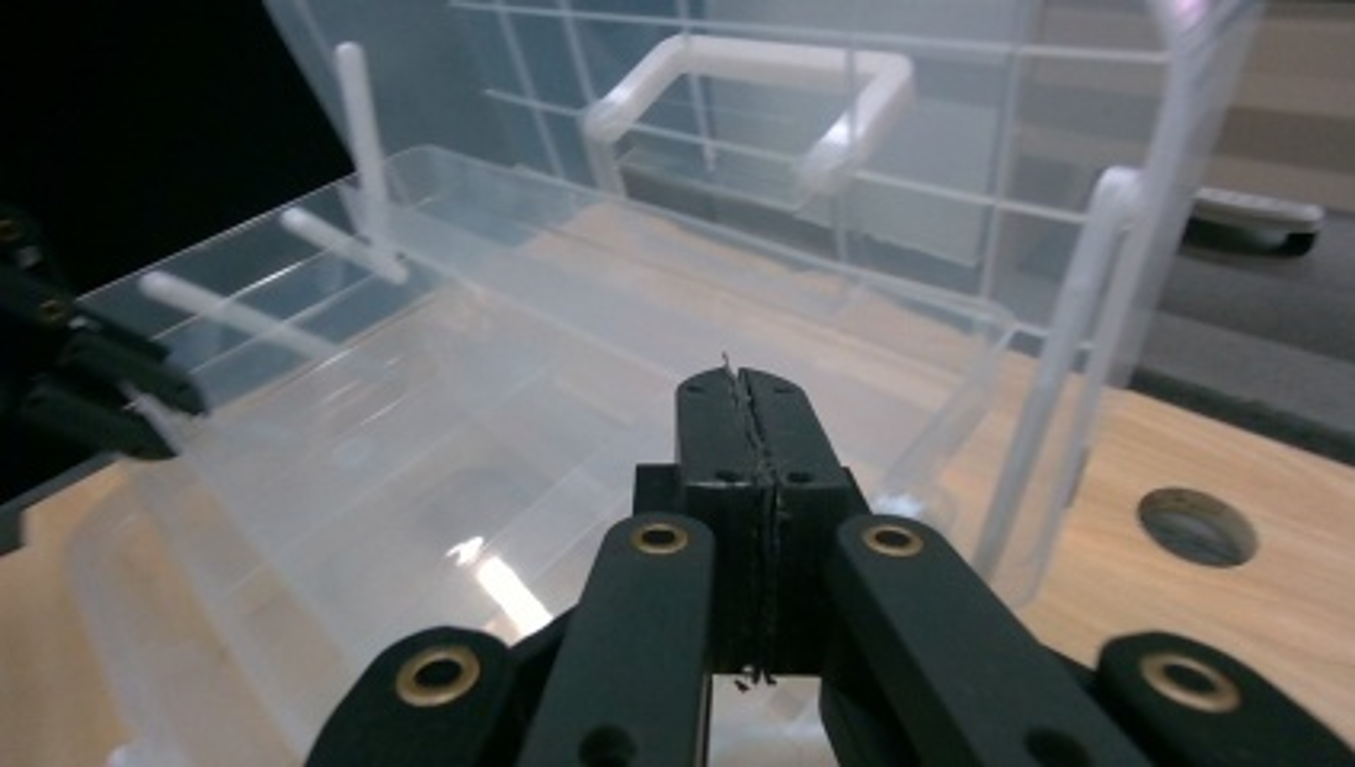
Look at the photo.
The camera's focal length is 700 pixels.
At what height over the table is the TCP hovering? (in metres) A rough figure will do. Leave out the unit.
0.22
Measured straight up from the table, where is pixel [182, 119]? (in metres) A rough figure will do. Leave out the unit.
0.17
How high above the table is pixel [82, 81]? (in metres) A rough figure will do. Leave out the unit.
0.21
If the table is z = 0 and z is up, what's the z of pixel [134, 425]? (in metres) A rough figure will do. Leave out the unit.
0.18
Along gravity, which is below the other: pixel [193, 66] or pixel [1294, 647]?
pixel [1294, 647]
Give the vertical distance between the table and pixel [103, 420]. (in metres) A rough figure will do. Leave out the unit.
0.19
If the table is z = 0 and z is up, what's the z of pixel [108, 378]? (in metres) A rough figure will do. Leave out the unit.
0.19
